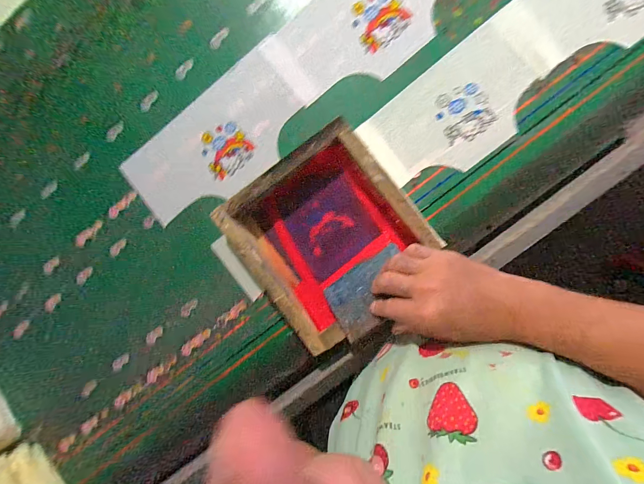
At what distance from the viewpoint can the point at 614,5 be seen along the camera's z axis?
0.391m

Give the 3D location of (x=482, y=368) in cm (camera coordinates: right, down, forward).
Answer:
(15.6, 12.2, 28.1)

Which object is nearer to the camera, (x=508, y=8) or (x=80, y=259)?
(x=508, y=8)

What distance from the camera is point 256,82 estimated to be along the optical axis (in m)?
0.453

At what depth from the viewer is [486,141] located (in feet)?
1.357

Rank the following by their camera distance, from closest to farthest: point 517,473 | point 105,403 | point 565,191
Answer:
point 517,473, point 565,191, point 105,403

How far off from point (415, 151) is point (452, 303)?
0.236 metres

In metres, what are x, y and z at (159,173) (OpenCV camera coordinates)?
(-0.250, -0.106, 0.459)

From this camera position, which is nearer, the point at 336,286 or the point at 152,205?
the point at 336,286

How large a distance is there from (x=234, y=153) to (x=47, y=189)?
0.285m

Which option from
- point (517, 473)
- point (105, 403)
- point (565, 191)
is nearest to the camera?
point (517, 473)

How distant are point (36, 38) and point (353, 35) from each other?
510mm

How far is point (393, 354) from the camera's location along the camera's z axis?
35.5 cm

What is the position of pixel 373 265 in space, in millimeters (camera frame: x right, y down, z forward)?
(73, 33, 410)

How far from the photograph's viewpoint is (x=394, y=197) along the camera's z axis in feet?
1.291

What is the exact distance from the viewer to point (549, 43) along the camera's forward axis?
0.399 metres

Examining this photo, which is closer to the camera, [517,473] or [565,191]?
[517,473]

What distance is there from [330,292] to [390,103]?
29.3 centimetres

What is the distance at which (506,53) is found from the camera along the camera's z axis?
0.409m

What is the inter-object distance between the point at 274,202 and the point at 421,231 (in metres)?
0.214

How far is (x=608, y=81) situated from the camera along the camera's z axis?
391 millimetres

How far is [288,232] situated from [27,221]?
32.5 cm

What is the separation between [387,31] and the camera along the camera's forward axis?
1.398 ft
